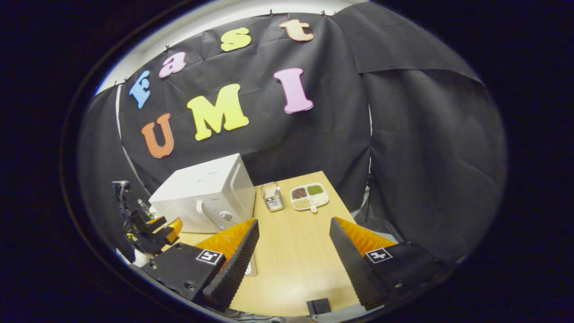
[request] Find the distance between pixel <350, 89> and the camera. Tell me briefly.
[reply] Close to 749 millimeters.
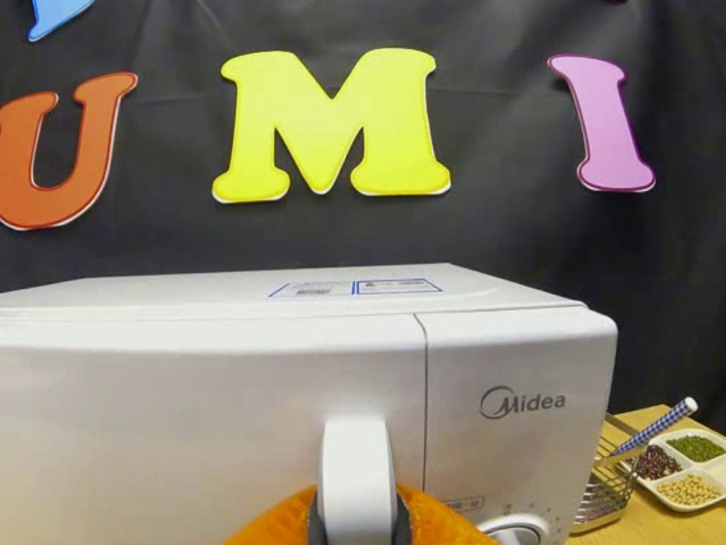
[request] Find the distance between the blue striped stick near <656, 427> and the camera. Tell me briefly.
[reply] Close to 232 millimeters.
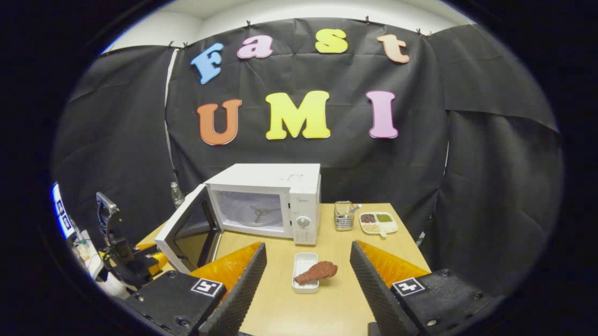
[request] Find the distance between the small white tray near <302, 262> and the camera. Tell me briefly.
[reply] Close to 448 millimeters.
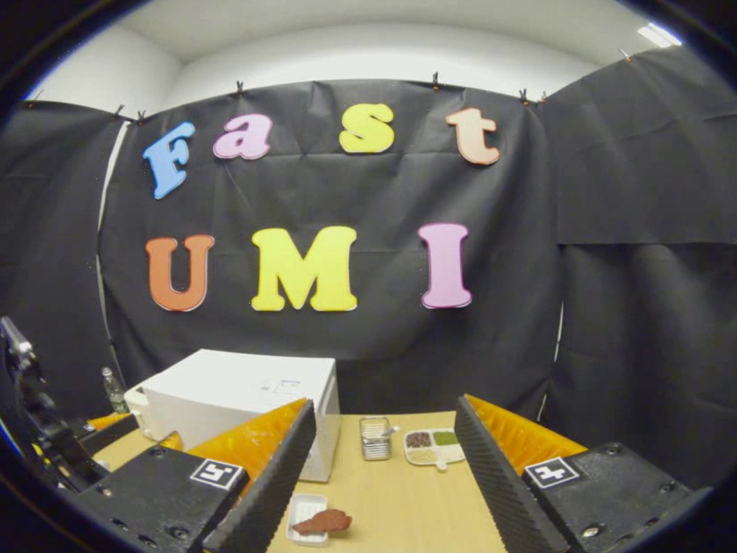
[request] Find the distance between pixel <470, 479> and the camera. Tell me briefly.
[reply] Close to 454 millimeters.
